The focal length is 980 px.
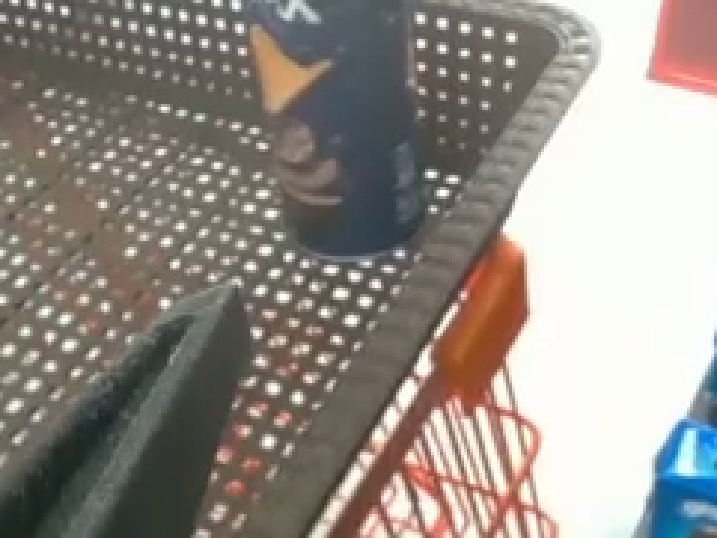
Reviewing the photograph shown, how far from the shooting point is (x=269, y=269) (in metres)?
0.433

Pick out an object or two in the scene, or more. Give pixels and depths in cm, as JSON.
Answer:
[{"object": "blue can", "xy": [328, 46], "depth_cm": 35.4}]

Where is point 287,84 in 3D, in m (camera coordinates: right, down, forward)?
(-0.023, -0.065, 0.369)

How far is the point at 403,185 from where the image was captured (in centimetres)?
41.0

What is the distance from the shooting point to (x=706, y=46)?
33.1 centimetres

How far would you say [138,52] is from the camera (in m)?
0.533

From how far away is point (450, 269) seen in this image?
1.032 feet

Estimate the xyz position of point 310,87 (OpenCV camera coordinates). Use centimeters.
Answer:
(-1.5, -6.4, 36.6)

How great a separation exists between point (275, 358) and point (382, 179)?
0.272 feet

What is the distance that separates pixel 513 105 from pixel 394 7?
0.336ft

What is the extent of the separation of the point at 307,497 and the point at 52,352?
19.4 centimetres

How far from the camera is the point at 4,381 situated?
410 millimetres

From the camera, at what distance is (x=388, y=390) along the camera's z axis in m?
0.283

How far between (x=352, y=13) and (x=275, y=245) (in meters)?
0.127

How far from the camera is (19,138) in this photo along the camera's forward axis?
1.728 feet
